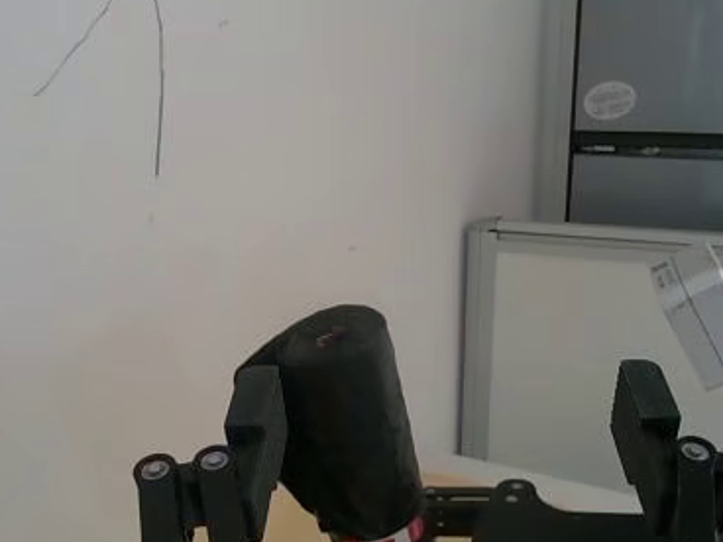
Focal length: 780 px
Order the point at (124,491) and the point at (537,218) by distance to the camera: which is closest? Pretty sure it's the point at (124,491).
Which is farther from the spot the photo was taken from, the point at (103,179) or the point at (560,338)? That's the point at (560,338).
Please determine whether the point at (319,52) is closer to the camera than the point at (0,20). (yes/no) No
